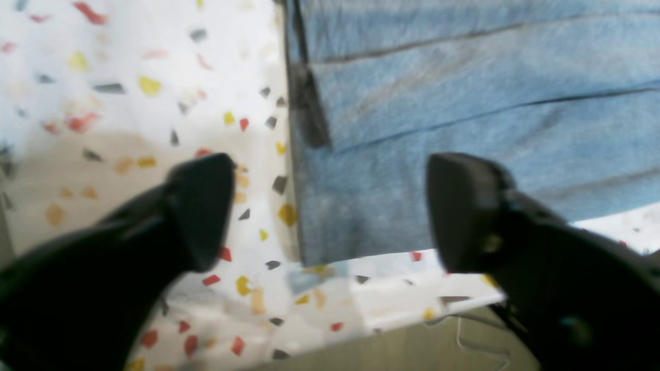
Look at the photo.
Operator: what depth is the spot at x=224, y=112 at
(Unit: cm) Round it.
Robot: I'd estimate 17 centimeters.
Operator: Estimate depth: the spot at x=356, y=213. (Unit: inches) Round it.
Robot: Roughly 7 inches from the viewpoint.
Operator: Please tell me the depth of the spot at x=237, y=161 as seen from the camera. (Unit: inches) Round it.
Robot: Close to 7 inches.
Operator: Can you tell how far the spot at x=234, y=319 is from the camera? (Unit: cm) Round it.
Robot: Looks like 18 centimeters.
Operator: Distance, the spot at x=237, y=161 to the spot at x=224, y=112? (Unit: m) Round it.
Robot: Best guess: 0.03 meters.
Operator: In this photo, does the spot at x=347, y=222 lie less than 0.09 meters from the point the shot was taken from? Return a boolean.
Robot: false
